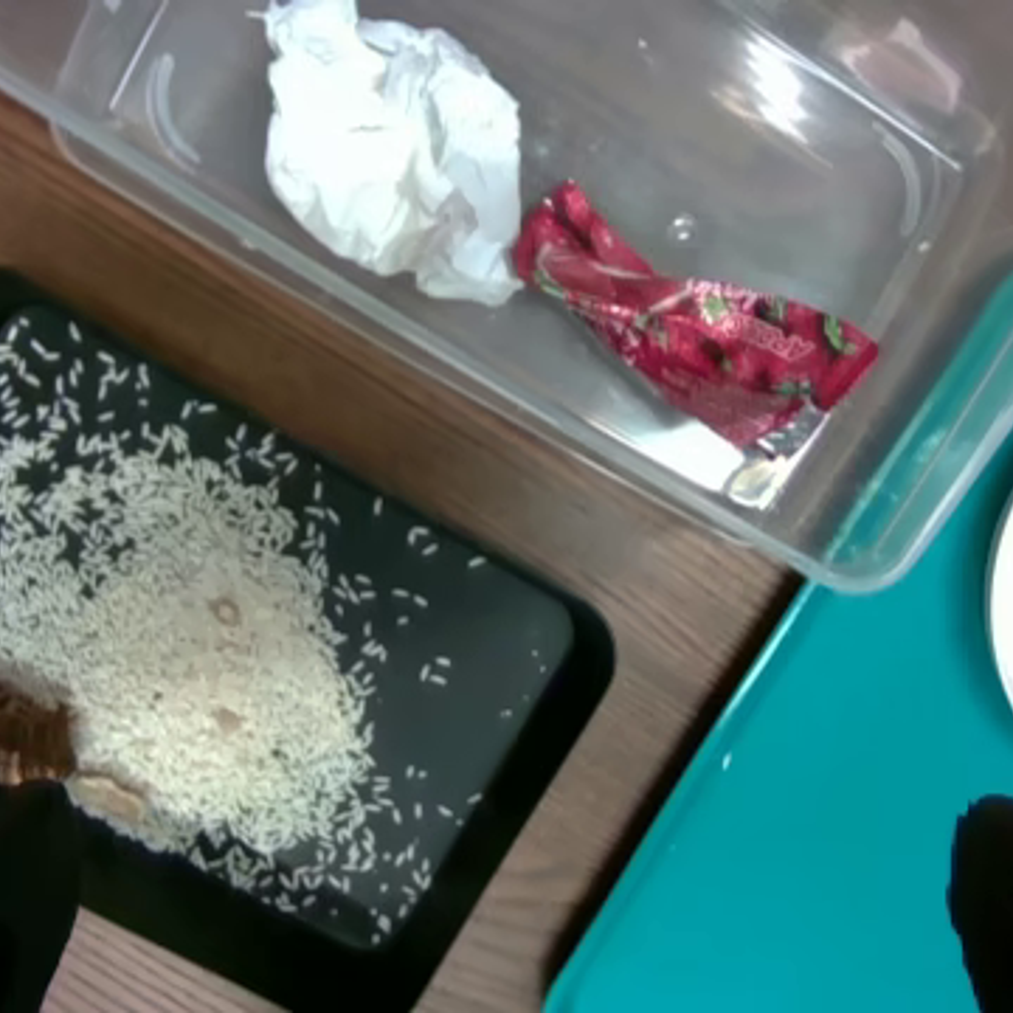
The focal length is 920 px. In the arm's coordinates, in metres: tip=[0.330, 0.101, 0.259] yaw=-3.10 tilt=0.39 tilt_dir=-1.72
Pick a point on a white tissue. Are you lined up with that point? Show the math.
White tissue: at (395, 113)
Where the gripper would land: (466, 545)
Error right in the picture ≈ -0.026 m
Error up in the picture ≈ 0.149 m
Picture right, in the arm's axes = (cos(yaw), sin(yaw)) = (cos(-3.10), sin(-3.10)) = (-0.999, -0.042)
Picture up, in the arm's axes = (-sin(yaw), cos(yaw)) = (0.042, -0.999)
Move = error right · picture right + error up · picture up = -0.026 · (-0.999, -0.042) + 0.149 · (0.042, -0.999) = (0.032, -0.148) m
Goal = tip + move = (0.330, 0.101) + (0.032, -0.148) = (0.362, -0.047) m
Distance to move = √(0.032² + (-0.148)²) = 0.151 m
Lined up (within 0.02 m)? 0.151 ≥ 0.02, so no
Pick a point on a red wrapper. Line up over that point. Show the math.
Red wrapper: at (747, 355)
Where the gripper would land: (466, 545)
Error right in the picture ≈ 0.093 m
Error up in the picture ≈ 0.070 m
Picture right, in the arm's axes = (cos(yaw), sin(yaw)) = (cos(-3.10), sin(-3.10)) = (-0.999, -0.042)
Picture up, in the arm's axes = (-sin(yaw), cos(yaw)) = (0.042, -0.999)
Move = error right · picture right + error up · picture up = 0.093 · (-0.999, -0.042) + 0.070 · (0.042, -0.999) = (-0.090, -0.074) m
Goal = tip + move = (0.330, 0.101) + (-0.090, -0.074) = (0.240, 0.027) m
Distance to move = √((-0.090)² + (-0.074)²) = 0.117 m
Lined up to begin with (within 0.02 m)? 0.117 ≥ 0.02, so no
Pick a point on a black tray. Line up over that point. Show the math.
Black tray: at (491, 733)
Where the gripper would land: (466, 545)
Error right in the picture ≈ 0.011 m
Error up in the picture ≈ -0.076 m
Picture right, in the arm's axes = (cos(yaw), sin(yaw)) = (cos(-3.10), sin(-3.10)) = (-0.999, -0.042)
Picture up, in the arm's axes = (-sin(yaw), cos(yaw)) = (0.042, -0.999)
Move = error right · picture right + error up · picture up = 0.011 · (-0.999, -0.042) + (-0.076) · (0.042, -0.999) = (-0.014, 0.075) m
Goal = tip + move = (0.330, 0.101) + (-0.014, 0.075) = (0.316, 0.176) m
Distance to move = √((-0.014)² + 0.075²) = 0.076 m
Lined up to begin with (within 0.02 m)? 0.076 ≥ 0.02, so no
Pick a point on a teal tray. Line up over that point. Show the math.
Teal tray: at (772, 913)
Where the gripper would land: (466, 545)
Error right in the picture ≈ 0.129 m
Error up in the picture ≈ -0.153 m
Picture right, in the arm's axes = (cos(yaw), sin(yaw)) = (cos(-3.10), sin(-3.10)) = (-0.999, -0.042)
Picture up, in the arm's axes = (-sin(yaw), cos(yaw)) = (0.042, -0.999)
Move = error right · picture right + error up · picture up = 0.129 · (-0.999, -0.042) + (-0.153) · (0.042, -0.999) = (-0.135, 0.147) m
Goal = tip + move = (0.330, 0.101) + (-0.135, 0.147) = (0.195, 0.248) m
Distance to move = √((-0.135)² + 0.147²) = 0.200 m
Lined up to begin with (within 0.02 m)? 0.200 ≥ 0.02, so no
